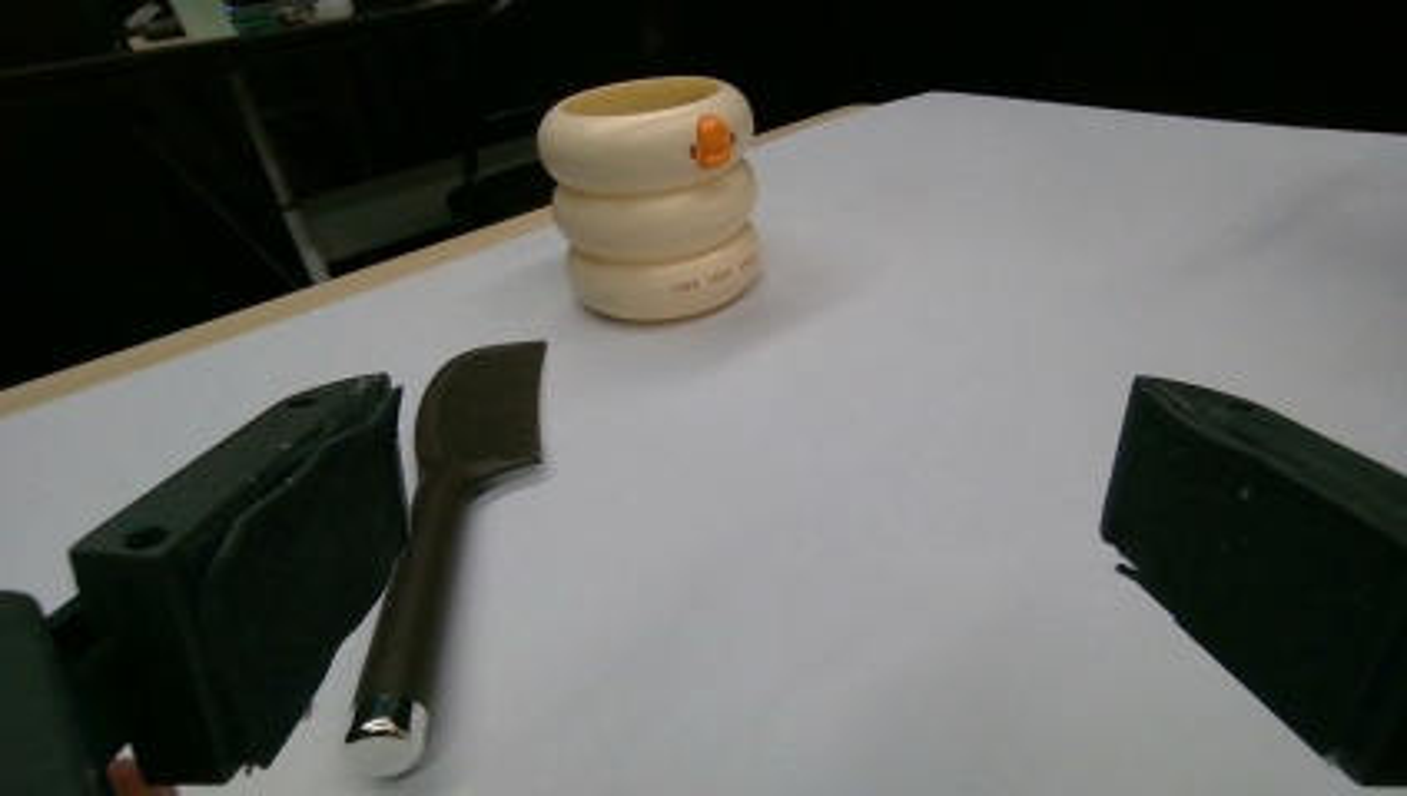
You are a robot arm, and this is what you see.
1. narrower than 5 centimetres, the cup at (642, 140)? Write 1 for yes and 0 for no.
0
2. For this image, determine the depth of the knife. Use centimetres. Number only.
29.5
3. Find the real distance, not the image one, between the cup at (642, 140) and the knife at (476, 416). Use centimetres. Number only.
13.5
